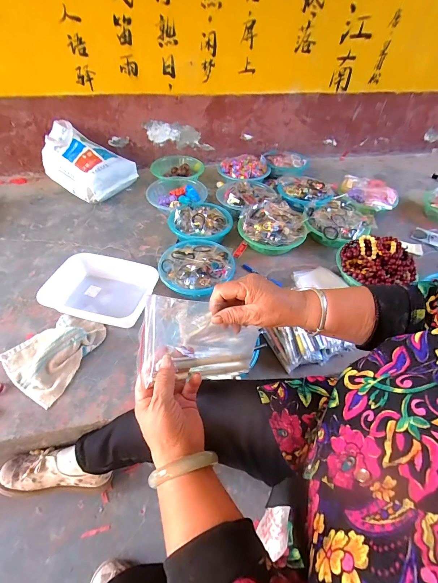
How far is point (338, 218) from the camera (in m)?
0.992
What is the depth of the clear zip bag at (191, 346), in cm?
37.0
